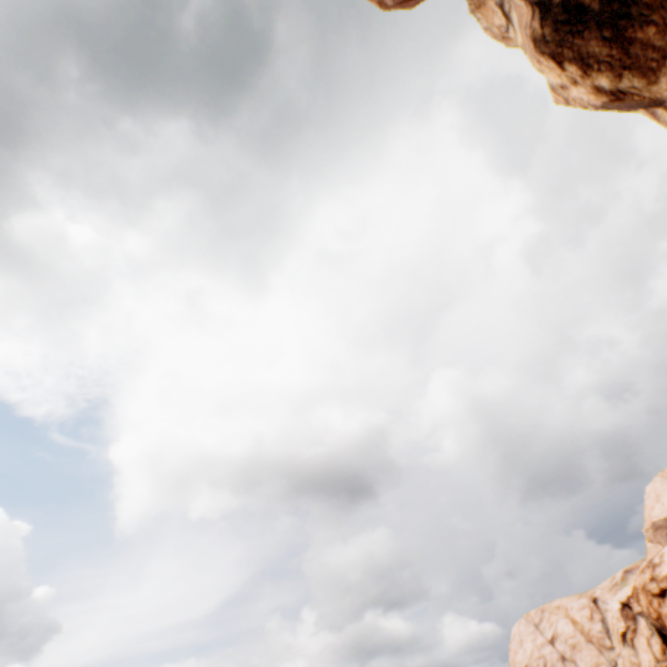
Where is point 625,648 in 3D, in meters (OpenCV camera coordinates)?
(42.21, 45.94, 64.34)

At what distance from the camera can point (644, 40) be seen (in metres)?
6.45

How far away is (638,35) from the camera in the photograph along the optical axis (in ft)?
21.3

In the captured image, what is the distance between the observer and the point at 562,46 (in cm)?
733

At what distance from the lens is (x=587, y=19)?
6.98 m

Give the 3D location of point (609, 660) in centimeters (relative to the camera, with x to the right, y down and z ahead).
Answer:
(4605, 5500, 7417)

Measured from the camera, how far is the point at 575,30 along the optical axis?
713cm

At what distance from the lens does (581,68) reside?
7.23 meters

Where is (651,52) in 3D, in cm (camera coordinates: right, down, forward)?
(418, -364, 642)

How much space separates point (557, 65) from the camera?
753 centimetres

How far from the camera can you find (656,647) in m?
59.5

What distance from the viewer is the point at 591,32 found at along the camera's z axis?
22.8ft
